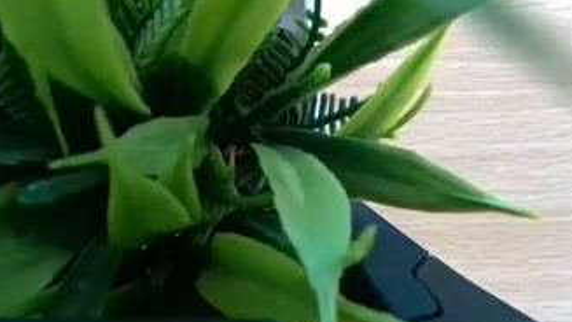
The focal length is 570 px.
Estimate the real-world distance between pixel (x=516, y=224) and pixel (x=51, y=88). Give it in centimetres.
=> Approximately 13.4 centimetres.
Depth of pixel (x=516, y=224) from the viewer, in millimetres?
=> About 164 millimetres.
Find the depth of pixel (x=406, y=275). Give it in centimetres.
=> About 7.1 centimetres.
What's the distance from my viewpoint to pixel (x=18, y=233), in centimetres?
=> Its depth is about 7.6 centimetres.
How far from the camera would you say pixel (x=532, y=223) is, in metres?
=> Approximately 0.164 metres.
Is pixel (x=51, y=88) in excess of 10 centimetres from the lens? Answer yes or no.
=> No.
